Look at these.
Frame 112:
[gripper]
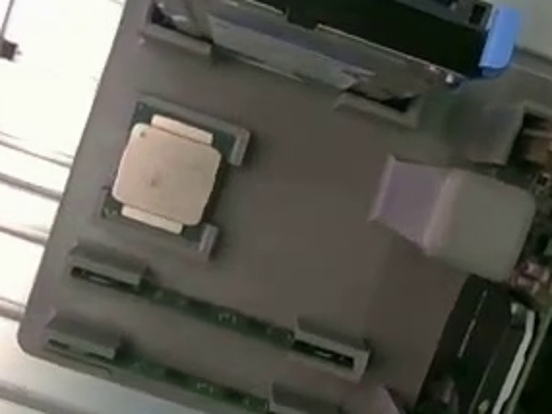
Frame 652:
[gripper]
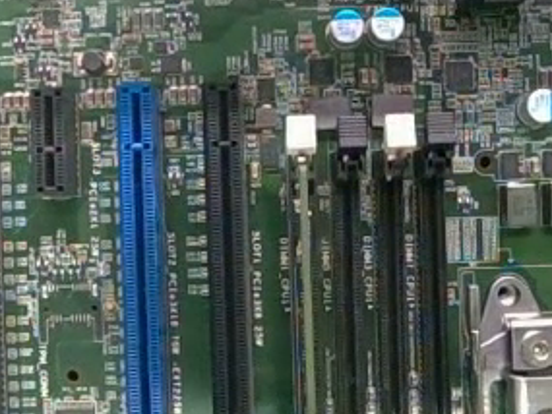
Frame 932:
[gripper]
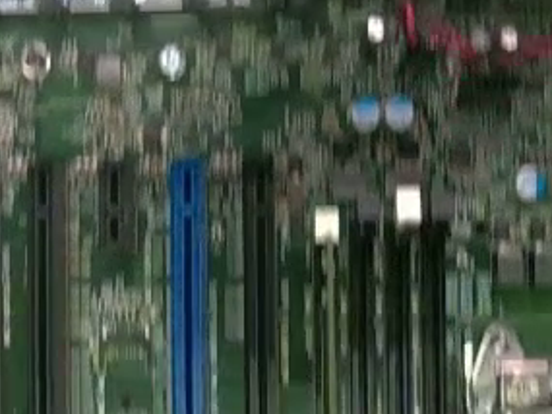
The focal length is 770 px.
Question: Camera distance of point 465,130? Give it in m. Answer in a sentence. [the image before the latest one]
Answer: I'd say 0.186 meters.

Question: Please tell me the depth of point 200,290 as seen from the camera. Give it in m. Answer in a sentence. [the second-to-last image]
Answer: The depth is 0.187 meters.

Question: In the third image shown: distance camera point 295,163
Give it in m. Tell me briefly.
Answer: About 0.221 meters from the camera.

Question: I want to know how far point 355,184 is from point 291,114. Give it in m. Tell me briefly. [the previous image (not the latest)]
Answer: Roughly 0.023 meters.

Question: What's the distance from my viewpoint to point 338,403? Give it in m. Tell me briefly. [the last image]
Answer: Maybe 0.218 meters.

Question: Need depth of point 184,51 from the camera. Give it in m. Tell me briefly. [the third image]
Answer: Maybe 0.224 meters.

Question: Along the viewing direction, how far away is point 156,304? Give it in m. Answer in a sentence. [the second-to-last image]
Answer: The camera is 0.180 meters from point 156,304.

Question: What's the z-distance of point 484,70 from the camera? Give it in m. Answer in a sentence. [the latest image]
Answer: It's about 0.216 meters away.

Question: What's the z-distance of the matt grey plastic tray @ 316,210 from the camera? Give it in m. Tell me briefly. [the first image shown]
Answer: Close to 0.364 meters.

